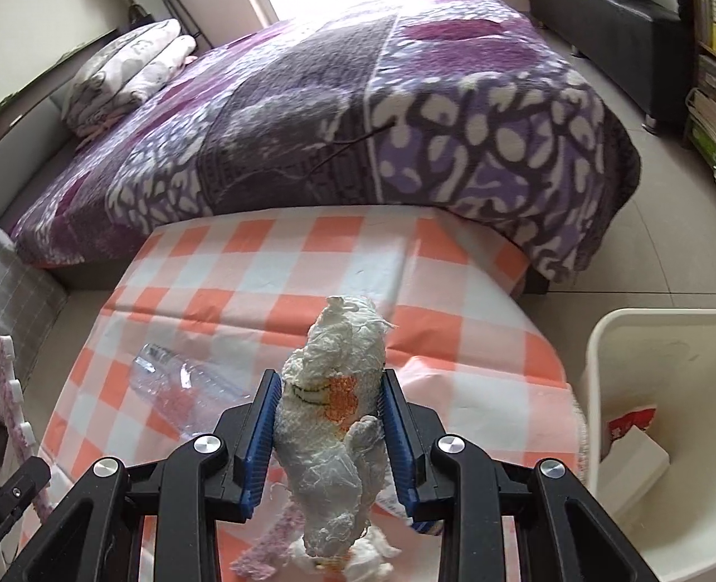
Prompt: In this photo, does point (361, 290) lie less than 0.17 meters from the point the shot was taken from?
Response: no

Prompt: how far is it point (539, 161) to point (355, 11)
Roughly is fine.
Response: 0.94 meters

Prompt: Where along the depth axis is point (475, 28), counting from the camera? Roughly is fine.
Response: 0.43 meters

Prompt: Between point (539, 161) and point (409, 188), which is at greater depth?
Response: point (409, 188)

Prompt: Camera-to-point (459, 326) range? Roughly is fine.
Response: 0.27 meters

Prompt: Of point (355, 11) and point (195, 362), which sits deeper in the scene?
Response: point (355, 11)

